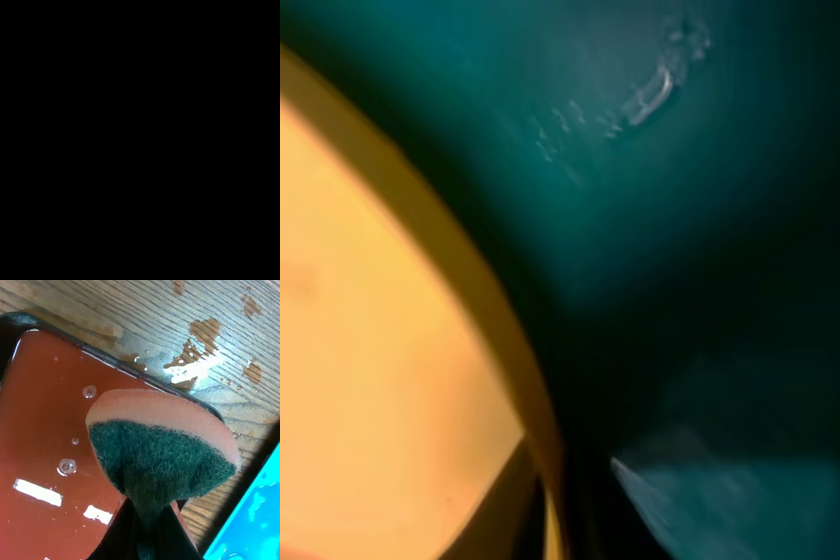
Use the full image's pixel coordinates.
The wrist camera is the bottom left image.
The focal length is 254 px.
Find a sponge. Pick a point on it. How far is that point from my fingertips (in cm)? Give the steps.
Where the fingertips would meet: at (142, 510), depth ≈ 9.5 cm
Sponge: at (163, 455), depth ≈ 7.5 cm
Ahead = object depth - fingertip depth = 7.5 - 9.5 = -2.0 cm
Right of the fingertips ≈ 0.6 cm
Down from the fingertips ≈ -2.3 cm
Total distance = √(ahead² + right² + down²) = √((-2.0)² + 0.6² + (-2.3)²) = 3.1 cm
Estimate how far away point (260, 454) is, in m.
0.250
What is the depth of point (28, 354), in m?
0.203
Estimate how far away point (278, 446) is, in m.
0.229
